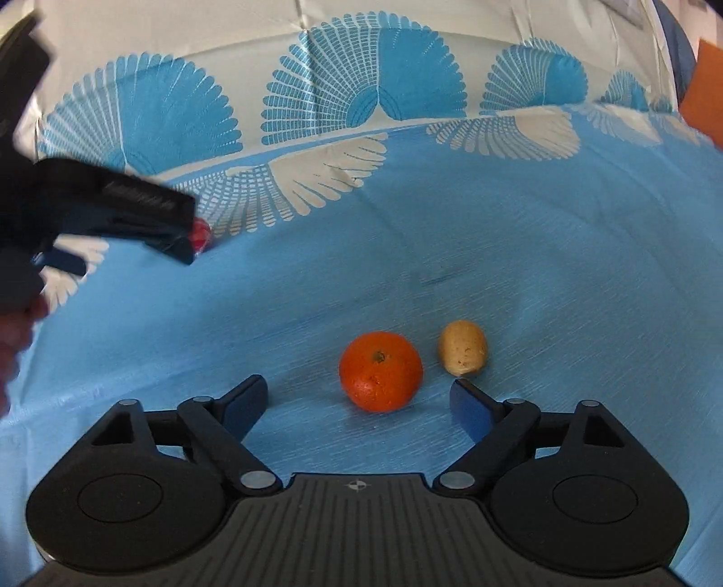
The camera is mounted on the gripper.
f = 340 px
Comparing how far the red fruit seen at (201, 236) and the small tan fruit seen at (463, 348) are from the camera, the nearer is the small tan fruit.
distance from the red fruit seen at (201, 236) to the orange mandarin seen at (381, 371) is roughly 175mm
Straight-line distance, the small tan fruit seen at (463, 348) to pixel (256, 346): 107mm.
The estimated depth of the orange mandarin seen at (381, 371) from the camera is 138mm.
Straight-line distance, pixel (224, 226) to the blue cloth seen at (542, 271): 241mm.
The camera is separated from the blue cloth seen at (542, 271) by 193mm.
